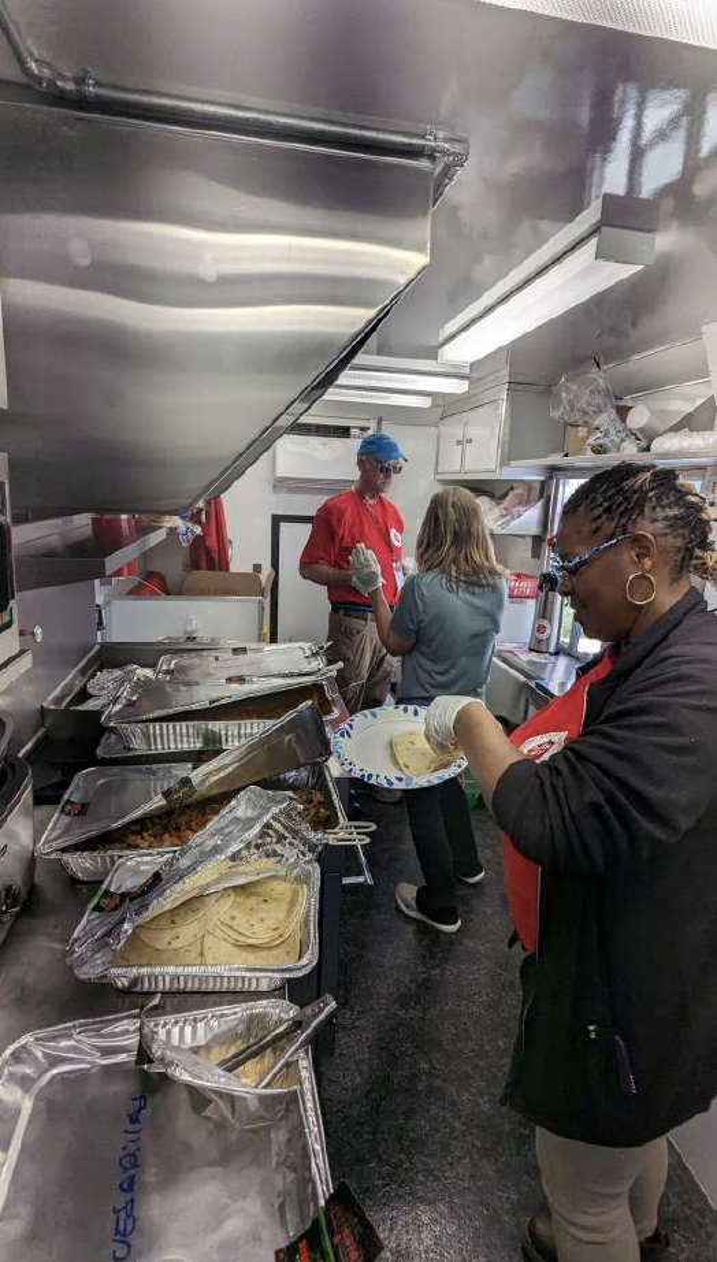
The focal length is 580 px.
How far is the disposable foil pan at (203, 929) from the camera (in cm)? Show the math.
Edge pixels: (110, 971), (318, 927)
True size ≈ 37.0 cm
Size in the image = √((318 − 110)² + (971 − 927)²) = 213 px
Distance = focal length × true size / size in the image = 580 × 37.0 / 213 = 100.8 cm
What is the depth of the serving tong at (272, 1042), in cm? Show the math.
Edge pixels: (222, 1071), (334, 999)
True size ≈ 20.2 cm
Size in the image = √((334 − 222)² + (1071 − 999)²) = 133 px
Distance = focal length × true size / size in the image = 580 × 20.2 / 133 = 88.1 cm
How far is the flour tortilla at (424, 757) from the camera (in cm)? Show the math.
Edge pixels: (391, 754), (458, 754)
True size ≈ 22.2 cm
Size in the image = 458 − 391 = 67 px
Distance = focal length × true size / size in the image = 580 × 22.2 / 67 = 192.2 cm
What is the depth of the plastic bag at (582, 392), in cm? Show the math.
Edge pixels: (549, 400), (615, 400)
True size ≈ 33.1 cm
Size in the image = 615 − 549 = 66 px
Distance = focal length × true size / size in the image = 580 × 33.1 / 66 = 290.9 cm
